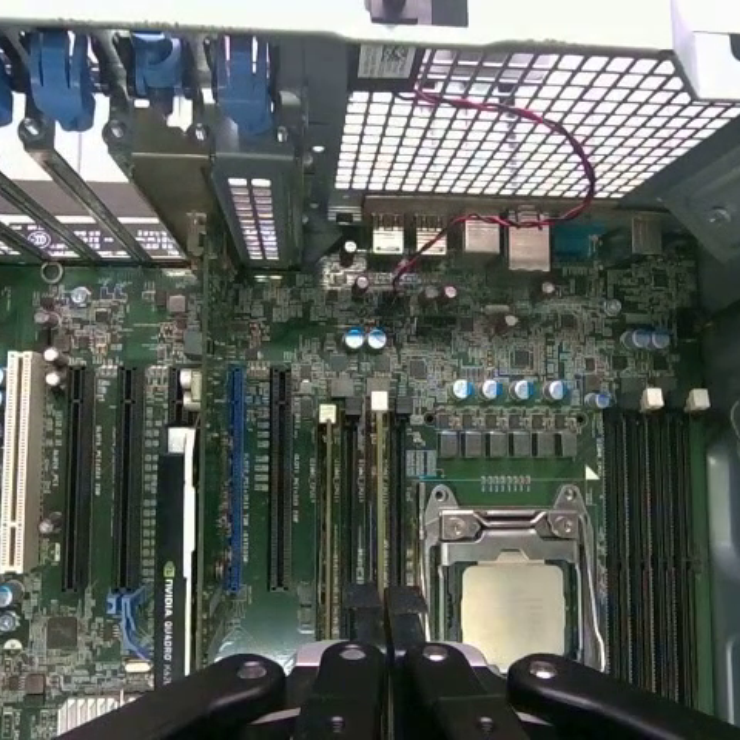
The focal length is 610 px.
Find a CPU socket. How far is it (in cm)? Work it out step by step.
Location: (512, 594)
Opposite edges: (421, 578), (593, 575)
Span in pixels = sqrt((593 - 421)^2 + (578 - 575)^2) = 172 px
Real span: about 7.4 cm
Depth = focal length * real span / span in pixels = 610 * 7.4 / 172 = 26.2 cm
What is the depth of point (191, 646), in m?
0.18
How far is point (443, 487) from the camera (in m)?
0.26
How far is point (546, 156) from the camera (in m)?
0.20
